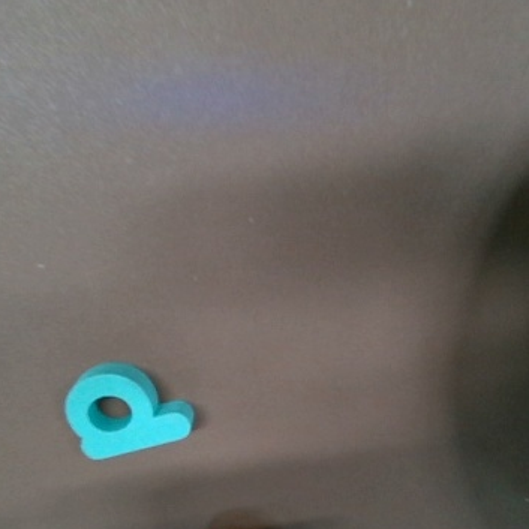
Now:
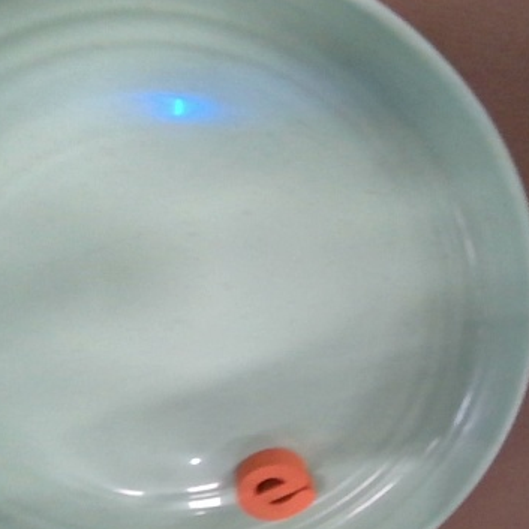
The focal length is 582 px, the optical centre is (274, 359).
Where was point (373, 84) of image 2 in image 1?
out of view
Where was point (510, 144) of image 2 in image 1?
out of view
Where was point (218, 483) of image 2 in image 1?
out of view
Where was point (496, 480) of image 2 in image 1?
out of view
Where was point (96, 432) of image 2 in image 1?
out of view
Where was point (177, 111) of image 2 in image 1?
out of view
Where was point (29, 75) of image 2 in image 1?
out of view
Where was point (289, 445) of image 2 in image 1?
out of view
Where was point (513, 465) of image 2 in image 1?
out of view
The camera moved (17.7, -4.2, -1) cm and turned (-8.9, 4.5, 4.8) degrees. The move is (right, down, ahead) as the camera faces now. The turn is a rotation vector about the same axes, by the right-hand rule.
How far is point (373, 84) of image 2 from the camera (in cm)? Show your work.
Match in image 1: out of view, so can't triangulate
Estimated depth ≈ 12.8 cm
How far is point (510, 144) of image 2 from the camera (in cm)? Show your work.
Match in image 1: out of view, so can't triangulate
Estimated depth ≈ 15.1 cm
